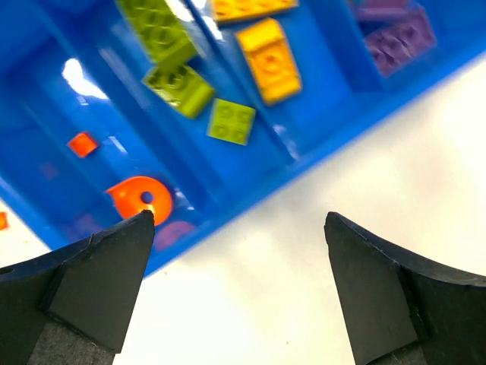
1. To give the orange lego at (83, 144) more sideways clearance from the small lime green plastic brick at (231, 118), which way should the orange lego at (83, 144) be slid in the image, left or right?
Left.
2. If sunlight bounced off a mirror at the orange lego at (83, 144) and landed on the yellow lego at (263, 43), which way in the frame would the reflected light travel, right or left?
Right.
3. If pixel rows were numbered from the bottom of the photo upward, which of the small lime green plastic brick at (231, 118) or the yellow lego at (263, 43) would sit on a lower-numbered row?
The small lime green plastic brick.
